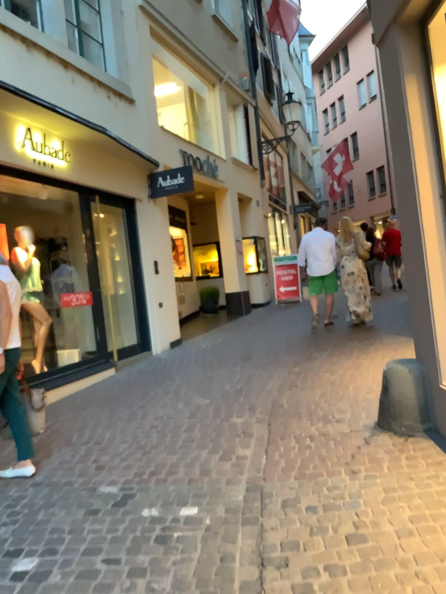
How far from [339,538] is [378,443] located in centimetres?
110

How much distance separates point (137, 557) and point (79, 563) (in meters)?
0.26

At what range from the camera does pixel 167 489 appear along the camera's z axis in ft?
9.68

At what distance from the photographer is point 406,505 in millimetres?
2471

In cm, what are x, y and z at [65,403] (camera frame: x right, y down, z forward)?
(-157, 113, 499)

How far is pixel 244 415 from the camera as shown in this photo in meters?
4.20

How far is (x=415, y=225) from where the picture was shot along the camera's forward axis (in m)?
3.24

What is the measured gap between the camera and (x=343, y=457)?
3121 mm

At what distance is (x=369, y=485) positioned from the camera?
8.94ft

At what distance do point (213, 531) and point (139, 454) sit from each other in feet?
3.90

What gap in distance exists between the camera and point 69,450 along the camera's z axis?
373 centimetres

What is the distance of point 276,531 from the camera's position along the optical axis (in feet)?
7.87

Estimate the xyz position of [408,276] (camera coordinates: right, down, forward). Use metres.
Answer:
(1.27, -0.10, 3.39)

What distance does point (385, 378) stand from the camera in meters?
3.47

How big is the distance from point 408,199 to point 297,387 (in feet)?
7.46

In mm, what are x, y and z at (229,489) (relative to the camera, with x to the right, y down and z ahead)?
(46, 1152, 2887)
